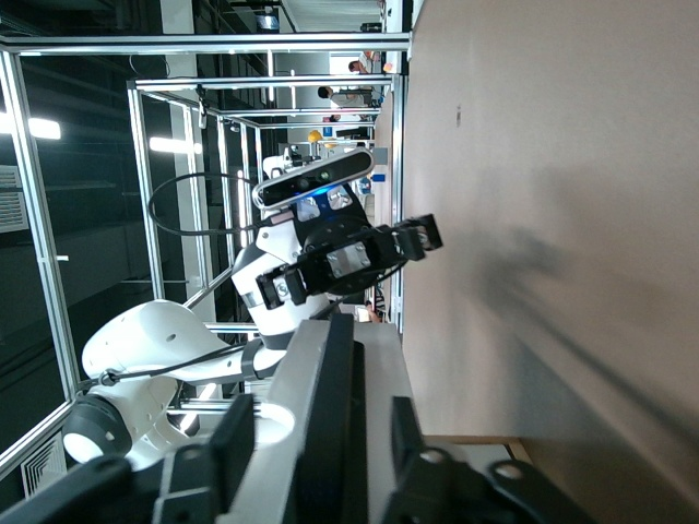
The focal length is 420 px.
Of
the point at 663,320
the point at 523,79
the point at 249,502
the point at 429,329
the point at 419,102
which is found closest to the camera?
the point at 249,502

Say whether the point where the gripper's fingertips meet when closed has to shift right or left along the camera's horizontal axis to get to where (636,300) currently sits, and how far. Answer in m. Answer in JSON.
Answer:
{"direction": "right", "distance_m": 0.155}

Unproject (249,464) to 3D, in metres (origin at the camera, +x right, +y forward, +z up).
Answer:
(-0.040, 0.165, -0.079)

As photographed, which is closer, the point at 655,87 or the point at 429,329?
the point at 655,87

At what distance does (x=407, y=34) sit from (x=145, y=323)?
107.6cm

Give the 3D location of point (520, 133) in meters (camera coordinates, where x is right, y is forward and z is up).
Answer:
(0.145, 0.364, 0.113)

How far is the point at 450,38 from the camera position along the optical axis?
634 millimetres

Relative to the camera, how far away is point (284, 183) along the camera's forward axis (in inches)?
13.84

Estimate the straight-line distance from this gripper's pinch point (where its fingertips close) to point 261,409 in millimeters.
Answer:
53

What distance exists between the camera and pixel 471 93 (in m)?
0.52

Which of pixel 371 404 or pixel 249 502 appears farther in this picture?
pixel 371 404

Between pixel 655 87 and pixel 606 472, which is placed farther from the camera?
pixel 606 472

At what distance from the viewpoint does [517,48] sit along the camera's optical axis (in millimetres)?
368

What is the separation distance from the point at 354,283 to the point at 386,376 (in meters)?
0.09

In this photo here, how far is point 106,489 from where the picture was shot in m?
0.10

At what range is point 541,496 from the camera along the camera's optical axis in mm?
97

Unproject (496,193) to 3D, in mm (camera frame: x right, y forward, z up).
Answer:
(148, 432, 72)

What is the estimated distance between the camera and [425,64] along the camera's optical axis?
35.03 inches

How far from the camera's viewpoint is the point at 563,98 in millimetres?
287

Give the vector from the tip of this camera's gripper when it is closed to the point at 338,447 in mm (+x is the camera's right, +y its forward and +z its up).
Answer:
(5, 2, -13)

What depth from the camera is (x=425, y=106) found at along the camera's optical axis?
88.9 centimetres

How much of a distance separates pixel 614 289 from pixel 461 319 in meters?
0.36

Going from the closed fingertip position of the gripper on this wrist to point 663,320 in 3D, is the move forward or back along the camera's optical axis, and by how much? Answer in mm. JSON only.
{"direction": "forward", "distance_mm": 30}

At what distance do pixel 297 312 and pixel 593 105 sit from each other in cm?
29.4

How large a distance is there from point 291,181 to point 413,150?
0.79 m

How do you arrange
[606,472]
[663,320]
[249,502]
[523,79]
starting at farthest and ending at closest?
[523,79]
[606,472]
[663,320]
[249,502]

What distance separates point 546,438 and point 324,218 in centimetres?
24.4
